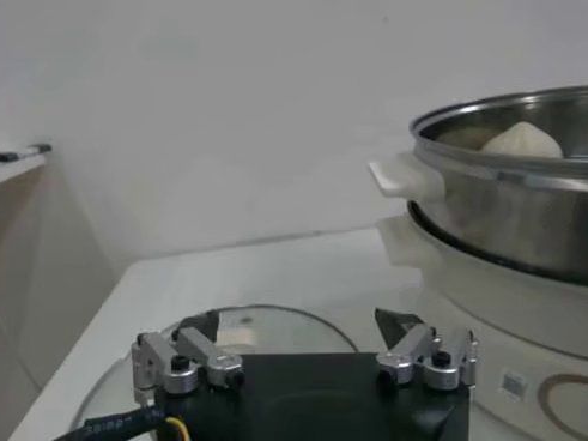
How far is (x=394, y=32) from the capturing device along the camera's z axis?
1.917 ft

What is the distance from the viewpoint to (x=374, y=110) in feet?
2.05

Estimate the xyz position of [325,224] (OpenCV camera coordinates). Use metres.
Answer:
(0.053, 0.008, 0.696)

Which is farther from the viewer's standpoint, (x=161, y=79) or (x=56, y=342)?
(x=56, y=342)

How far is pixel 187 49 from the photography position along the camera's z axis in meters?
0.58

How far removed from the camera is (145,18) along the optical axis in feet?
1.85

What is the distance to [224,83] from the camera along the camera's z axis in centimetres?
60.1

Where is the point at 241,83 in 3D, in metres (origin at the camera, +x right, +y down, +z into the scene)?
(-0.081, -0.208, 0.602)

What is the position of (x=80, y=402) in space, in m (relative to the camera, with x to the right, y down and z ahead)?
(-0.221, 0.188, 0.392)

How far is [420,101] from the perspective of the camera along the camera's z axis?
2.042 ft

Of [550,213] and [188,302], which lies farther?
[188,302]

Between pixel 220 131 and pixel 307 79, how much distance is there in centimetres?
15.6

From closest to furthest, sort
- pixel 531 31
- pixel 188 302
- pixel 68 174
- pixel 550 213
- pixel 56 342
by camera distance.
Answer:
pixel 550 213 → pixel 188 302 → pixel 531 31 → pixel 68 174 → pixel 56 342

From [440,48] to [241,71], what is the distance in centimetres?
29.6

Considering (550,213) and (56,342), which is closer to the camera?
(550,213)

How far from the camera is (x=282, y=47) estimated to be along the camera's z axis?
1.923ft

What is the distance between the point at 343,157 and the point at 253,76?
19.0 centimetres

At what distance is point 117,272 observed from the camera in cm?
71.5

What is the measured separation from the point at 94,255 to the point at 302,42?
1.675 feet

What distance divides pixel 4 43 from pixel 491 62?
2.383 feet

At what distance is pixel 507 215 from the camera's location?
0.25 m

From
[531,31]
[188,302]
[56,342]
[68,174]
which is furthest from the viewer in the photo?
[56,342]

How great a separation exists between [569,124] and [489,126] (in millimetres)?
80
